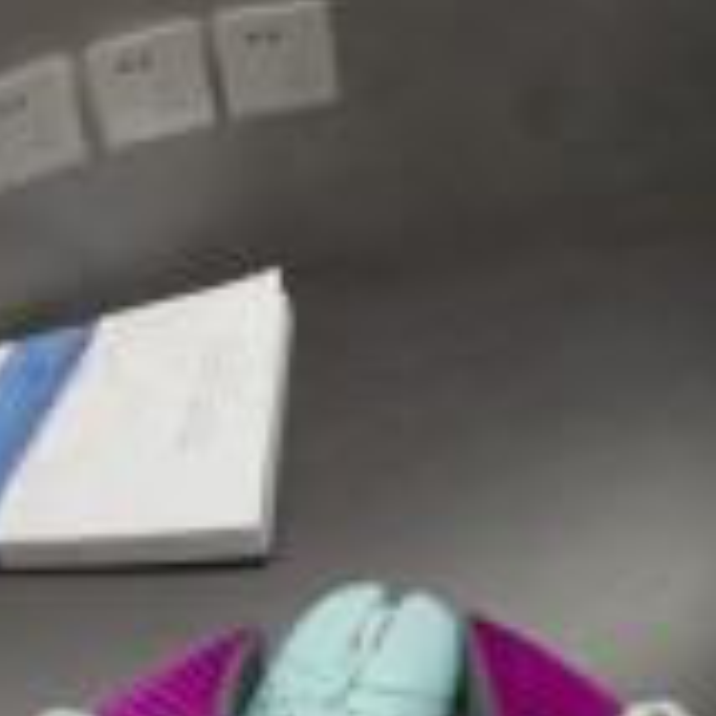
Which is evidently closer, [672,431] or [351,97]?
[672,431]

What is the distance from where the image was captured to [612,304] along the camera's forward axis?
34.9 cm

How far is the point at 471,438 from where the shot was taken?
0.259 metres

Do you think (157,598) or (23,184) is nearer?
(157,598)

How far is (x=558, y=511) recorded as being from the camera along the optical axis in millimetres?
213

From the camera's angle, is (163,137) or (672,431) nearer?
(672,431)

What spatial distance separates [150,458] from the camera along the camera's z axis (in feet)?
0.729

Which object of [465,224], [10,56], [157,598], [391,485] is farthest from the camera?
[465,224]

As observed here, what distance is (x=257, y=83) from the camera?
348mm

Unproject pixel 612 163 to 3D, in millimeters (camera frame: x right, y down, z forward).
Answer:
(211, -166, 439)

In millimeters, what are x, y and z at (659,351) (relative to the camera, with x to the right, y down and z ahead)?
(169, -7, 299)

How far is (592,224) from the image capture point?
46.0 cm

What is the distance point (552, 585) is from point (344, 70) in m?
0.331

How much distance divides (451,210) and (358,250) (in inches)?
3.05

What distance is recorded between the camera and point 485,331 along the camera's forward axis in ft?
1.096

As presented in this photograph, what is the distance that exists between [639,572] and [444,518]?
0.078 metres

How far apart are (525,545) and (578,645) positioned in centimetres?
4.7

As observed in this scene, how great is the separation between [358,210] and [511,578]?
29.1 cm

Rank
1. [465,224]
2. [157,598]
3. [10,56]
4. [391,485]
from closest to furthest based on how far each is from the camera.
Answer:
[157,598] < [391,485] < [10,56] < [465,224]

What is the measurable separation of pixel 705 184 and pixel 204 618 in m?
0.545

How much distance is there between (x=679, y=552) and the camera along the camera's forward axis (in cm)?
18.5

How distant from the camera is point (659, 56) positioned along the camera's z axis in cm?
40.0

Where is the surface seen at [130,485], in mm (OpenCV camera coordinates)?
(-88, 48, 210)
